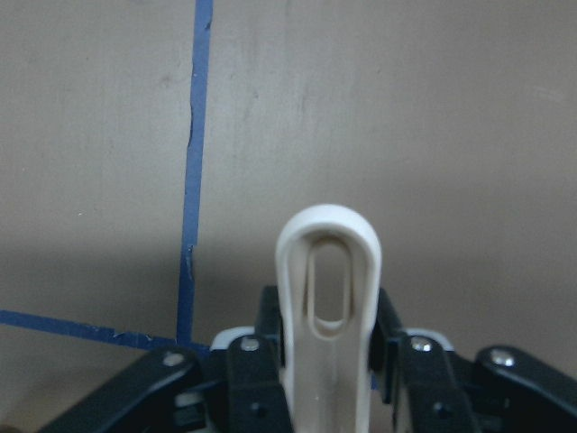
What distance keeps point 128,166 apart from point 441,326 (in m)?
0.21

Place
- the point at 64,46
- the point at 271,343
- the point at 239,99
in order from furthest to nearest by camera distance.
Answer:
the point at 64,46, the point at 239,99, the point at 271,343

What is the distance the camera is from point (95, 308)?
0.27 m

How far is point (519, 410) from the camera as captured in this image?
0.326ft

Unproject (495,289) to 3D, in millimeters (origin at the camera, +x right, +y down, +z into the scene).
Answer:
(106, 38, 218)

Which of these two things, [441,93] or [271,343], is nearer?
[271,343]

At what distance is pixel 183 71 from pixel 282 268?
0.558 ft

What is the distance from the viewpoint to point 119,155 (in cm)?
26.2

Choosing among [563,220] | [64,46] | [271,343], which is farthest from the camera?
[64,46]

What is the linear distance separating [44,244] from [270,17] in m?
0.20

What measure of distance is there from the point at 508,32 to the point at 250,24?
14.1cm

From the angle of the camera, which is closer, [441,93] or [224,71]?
[441,93]

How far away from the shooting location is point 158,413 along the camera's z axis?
0.312 ft

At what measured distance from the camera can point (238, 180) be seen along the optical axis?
0.25 meters

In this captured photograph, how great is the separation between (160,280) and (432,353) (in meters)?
0.19

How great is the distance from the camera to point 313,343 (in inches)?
5.92

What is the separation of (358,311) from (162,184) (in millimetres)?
163

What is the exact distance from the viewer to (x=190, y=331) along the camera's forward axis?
25.2 centimetres

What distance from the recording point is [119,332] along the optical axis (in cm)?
26.2

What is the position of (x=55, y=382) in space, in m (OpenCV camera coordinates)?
(-0.154, 0.109, 0.270)

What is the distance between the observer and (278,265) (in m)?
0.14

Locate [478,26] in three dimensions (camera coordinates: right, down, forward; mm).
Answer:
(97, -99, 218)

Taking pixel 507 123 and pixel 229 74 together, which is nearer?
pixel 507 123
